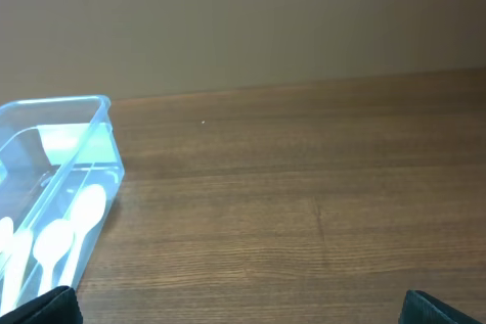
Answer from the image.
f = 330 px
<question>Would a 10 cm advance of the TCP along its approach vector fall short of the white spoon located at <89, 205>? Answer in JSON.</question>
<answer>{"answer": true}</answer>
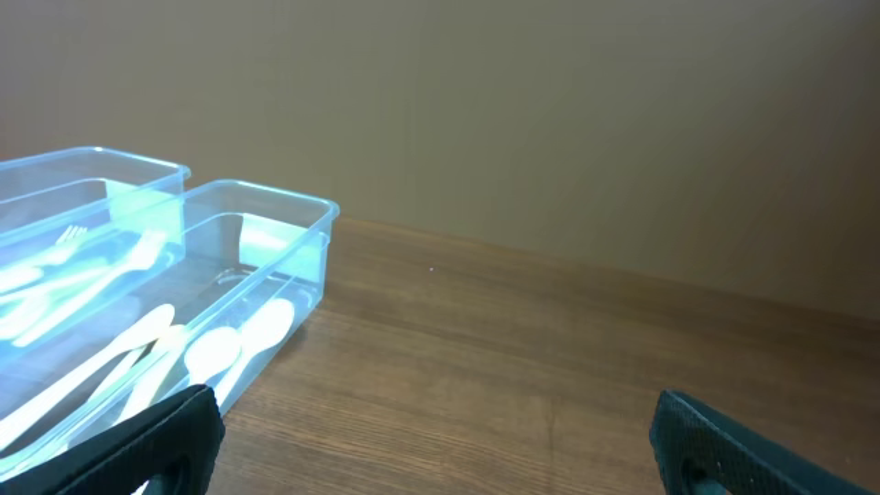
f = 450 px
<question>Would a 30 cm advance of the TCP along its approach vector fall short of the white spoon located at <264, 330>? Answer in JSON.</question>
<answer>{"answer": false}</answer>
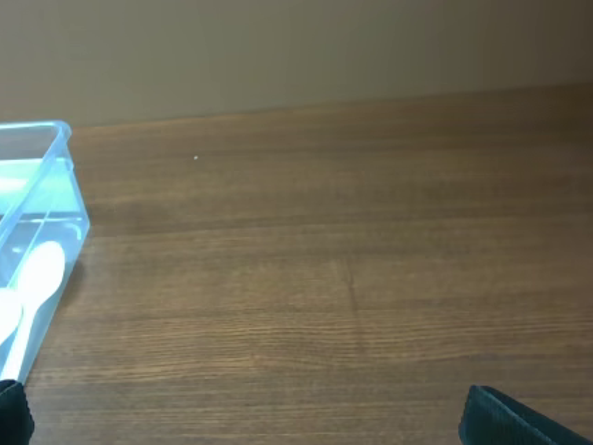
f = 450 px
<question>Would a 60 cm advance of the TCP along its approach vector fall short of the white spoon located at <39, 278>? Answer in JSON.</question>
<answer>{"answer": false}</answer>
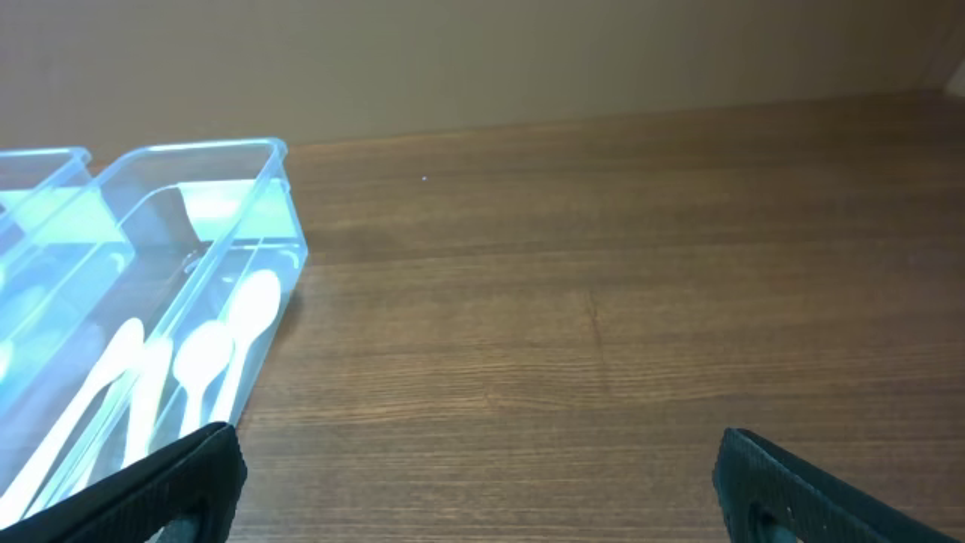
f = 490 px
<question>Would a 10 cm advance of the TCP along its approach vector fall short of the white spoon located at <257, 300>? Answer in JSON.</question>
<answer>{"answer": true}</answer>
